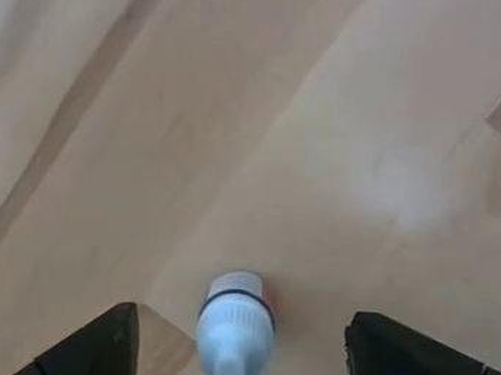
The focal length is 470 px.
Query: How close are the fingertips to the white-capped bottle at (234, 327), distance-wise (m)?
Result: 0.010 m
